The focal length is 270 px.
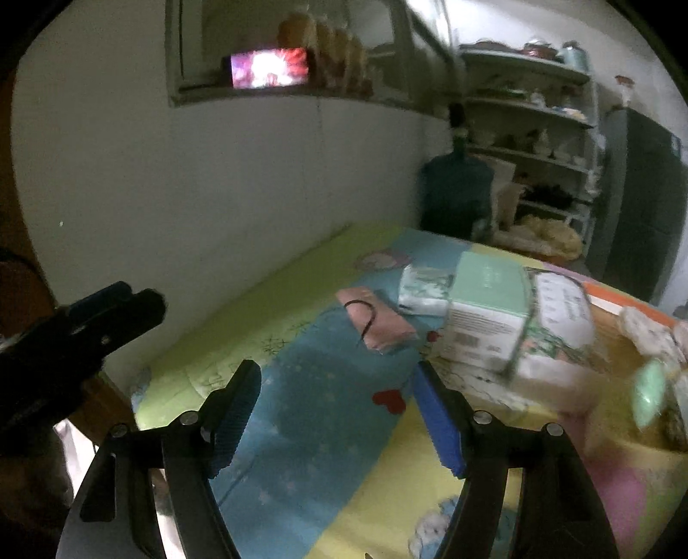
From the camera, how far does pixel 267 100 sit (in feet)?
0.958

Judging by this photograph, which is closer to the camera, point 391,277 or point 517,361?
point 517,361

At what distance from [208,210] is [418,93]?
1215 mm

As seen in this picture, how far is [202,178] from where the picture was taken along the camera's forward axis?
10.22 inches

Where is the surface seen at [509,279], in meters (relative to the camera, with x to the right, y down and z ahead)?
(0.147, -0.012, 0.193)

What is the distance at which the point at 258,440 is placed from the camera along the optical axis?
0.557ft

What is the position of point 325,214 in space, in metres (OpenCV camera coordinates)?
(-0.025, -0.146, 0.473)

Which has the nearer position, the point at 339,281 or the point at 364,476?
the point at 364,476

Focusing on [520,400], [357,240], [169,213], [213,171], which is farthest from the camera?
[357,240]

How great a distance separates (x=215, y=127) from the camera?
0.247m

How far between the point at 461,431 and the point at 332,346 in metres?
0.186

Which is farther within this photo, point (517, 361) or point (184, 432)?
point (517, 361)

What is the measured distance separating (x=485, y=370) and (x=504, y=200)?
4.159ft

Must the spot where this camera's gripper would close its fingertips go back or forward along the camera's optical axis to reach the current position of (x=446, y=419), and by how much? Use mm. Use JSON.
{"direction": "back", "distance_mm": 54}

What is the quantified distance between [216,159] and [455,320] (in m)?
0.311

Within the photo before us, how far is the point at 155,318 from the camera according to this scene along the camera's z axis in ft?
0.344

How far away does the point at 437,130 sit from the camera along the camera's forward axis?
96.9 centimetres

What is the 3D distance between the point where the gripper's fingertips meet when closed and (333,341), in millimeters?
124

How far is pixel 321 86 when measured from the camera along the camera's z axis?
358 millimetres

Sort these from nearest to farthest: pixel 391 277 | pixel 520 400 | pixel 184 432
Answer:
pixel 184 432 < pixel 520 400 < pixel 391 277

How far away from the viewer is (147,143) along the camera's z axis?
187mm

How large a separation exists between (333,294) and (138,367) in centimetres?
25.6

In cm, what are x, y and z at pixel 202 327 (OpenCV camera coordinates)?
(-16.6, 4.1, 29.1)

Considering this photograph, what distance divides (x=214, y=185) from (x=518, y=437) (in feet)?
1.144

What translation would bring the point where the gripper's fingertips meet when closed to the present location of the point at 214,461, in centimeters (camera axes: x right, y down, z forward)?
(-3.8, 1.3, -6.9)

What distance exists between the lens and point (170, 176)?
0.224 meters

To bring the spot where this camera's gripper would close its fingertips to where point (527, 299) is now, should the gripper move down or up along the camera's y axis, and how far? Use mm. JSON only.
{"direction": "up", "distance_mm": 32}
